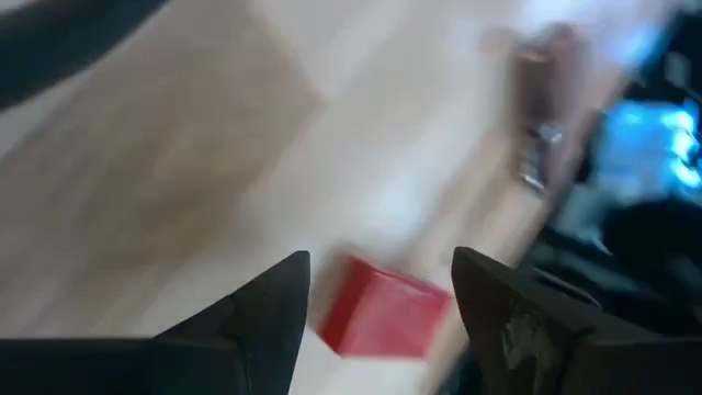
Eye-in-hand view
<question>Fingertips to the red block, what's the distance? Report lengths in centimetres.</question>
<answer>4.0</answer>
